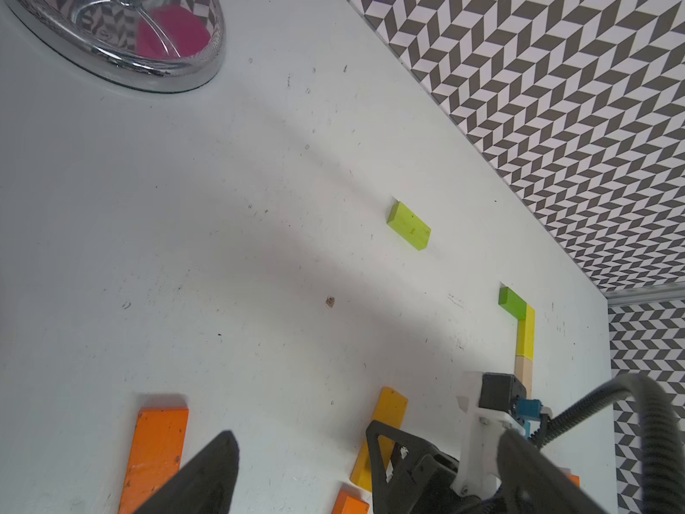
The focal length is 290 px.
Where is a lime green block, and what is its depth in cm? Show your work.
Position in the image: (403, 222)
Edge pixels: (391, 209), (427, 243)
Size in pixels = √((427 - 391)² + (243 - 209)²) = 50 px
Actual size ≈ 6.8 cm
Depth = focal length · actual size / size in pixels = 290 · 6.8 / 50 = 39.4 cm
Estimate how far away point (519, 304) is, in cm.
49.8
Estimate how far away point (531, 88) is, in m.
0.444
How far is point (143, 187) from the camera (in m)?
0.227
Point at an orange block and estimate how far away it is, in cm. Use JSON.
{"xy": [155, 455], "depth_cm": 19.2}
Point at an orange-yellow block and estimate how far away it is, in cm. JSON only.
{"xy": [389, 413], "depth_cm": 30.9}
